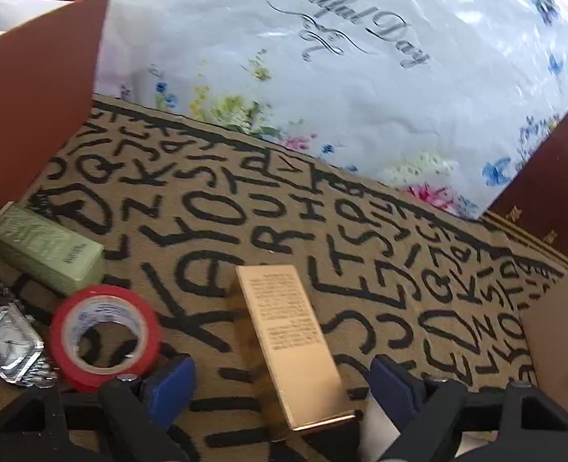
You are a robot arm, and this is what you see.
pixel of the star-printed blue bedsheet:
Not in the image.
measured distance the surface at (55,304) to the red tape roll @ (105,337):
3.1 cm.
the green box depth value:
14.5 cm.
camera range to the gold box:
15.5 cm.
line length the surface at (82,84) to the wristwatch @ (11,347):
18.7 cm.
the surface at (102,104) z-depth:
29.0 cm.
